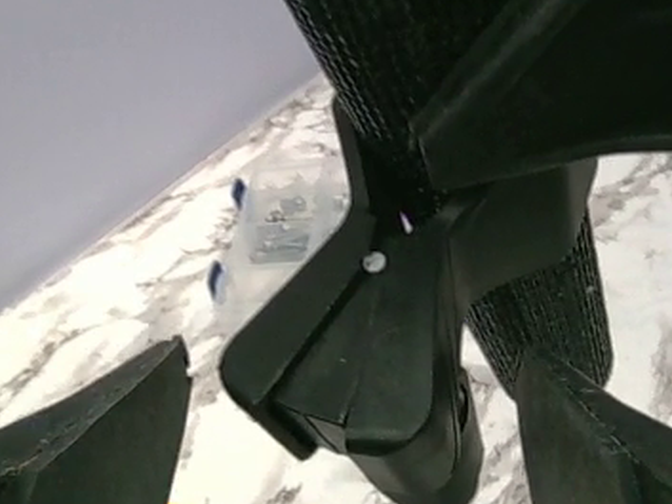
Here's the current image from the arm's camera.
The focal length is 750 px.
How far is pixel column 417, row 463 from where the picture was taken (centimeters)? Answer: 11.4 cm.
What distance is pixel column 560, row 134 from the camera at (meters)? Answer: 0.111 m.
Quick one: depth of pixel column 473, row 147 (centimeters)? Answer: 11.1 cm.
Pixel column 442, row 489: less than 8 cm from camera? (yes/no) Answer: No.
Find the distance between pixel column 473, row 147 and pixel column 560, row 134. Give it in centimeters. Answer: 1.3 cm.
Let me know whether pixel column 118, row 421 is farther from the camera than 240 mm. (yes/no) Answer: No.
